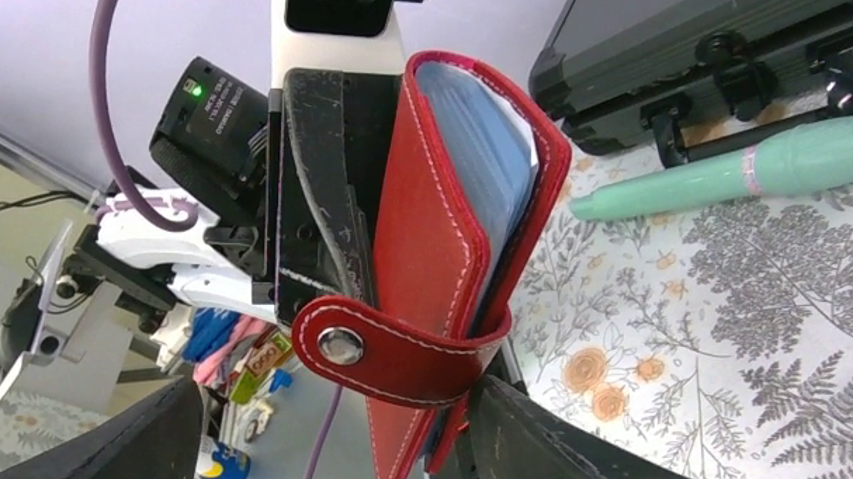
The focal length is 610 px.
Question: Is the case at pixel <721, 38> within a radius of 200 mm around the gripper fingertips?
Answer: No

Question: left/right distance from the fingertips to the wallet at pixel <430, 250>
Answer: Right: 21 mm

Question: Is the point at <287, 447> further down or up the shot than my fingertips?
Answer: Down

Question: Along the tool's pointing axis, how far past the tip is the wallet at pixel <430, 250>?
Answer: Approx. 14 mm

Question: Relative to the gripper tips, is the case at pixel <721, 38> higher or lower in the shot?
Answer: Higher

